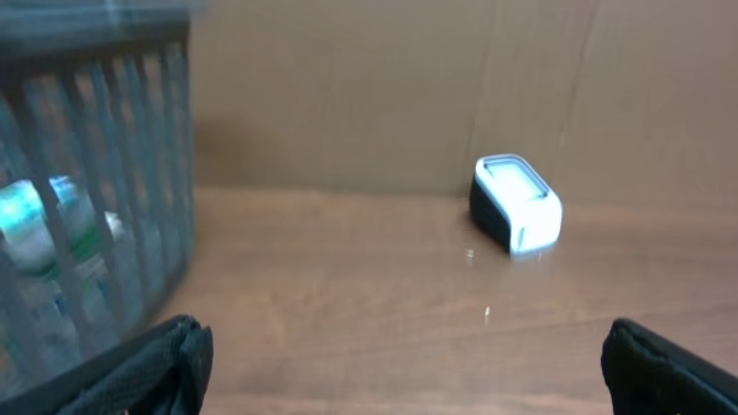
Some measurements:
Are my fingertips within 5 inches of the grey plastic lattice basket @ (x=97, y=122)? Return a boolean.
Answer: false
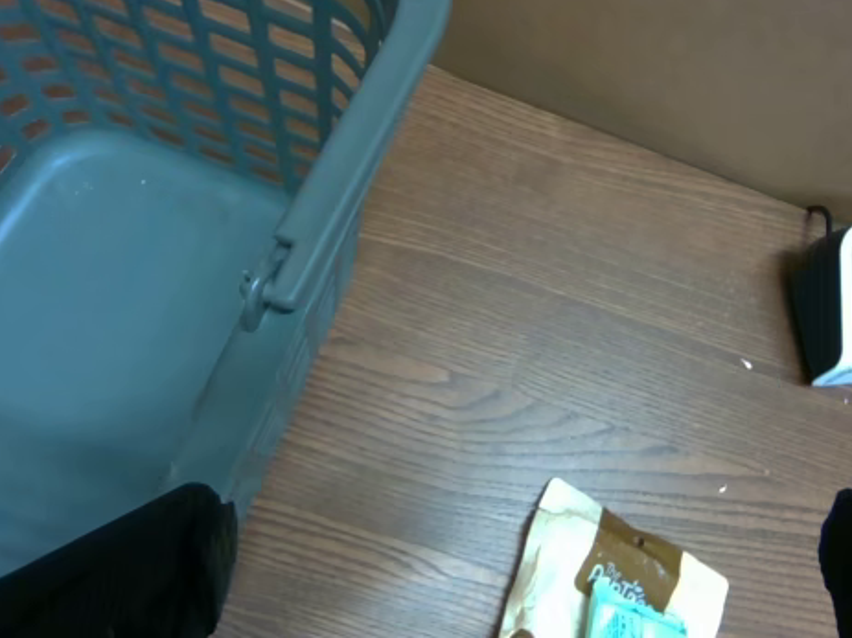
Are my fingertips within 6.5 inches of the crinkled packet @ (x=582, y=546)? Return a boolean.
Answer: false
